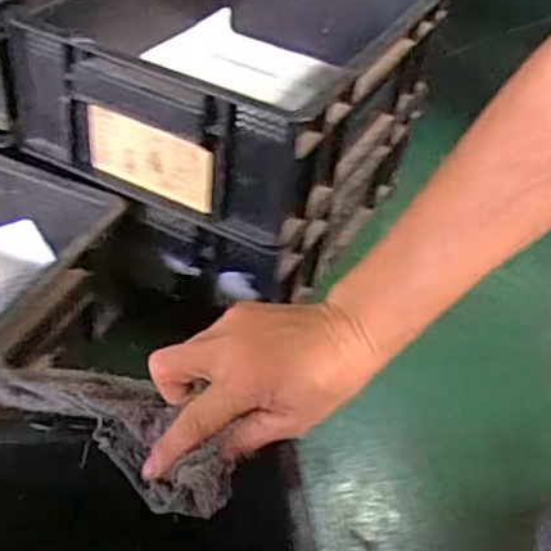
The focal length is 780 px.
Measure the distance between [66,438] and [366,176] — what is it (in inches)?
14.95

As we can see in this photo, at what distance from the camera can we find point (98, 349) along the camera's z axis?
636mm

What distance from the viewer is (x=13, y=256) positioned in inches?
25.62

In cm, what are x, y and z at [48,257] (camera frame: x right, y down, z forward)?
(-18.9, -1.5, 63.8)

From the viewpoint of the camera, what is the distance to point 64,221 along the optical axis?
0.610 metres

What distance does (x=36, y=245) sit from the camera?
2.082 feet

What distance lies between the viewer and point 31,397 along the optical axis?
1.392 ft

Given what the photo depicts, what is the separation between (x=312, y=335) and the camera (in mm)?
421

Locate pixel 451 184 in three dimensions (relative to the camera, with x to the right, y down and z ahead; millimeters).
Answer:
(89, -47, 394)

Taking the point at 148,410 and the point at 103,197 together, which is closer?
the point at 148,410

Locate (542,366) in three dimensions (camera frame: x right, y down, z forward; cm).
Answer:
(23.5, 7.9, 69.5)

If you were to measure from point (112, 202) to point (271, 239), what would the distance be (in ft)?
0.420

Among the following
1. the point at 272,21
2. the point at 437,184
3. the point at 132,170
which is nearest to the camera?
the point at 437,184

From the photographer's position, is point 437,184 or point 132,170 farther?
point 132,170

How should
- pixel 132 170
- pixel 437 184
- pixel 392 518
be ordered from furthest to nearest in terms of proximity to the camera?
pixel 132 170 → pixel 392 518 → pixel 437 184

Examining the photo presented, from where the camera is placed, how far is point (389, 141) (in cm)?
73.0

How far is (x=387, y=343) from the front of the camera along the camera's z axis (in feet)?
1.366

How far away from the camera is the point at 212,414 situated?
40.1 centimetres

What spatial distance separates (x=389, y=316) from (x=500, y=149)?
0.102 meters

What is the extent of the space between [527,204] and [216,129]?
224mm

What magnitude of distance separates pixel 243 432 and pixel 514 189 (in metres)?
0.183

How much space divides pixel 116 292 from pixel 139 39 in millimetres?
264

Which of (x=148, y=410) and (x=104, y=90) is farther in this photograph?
(x=104, y=90)
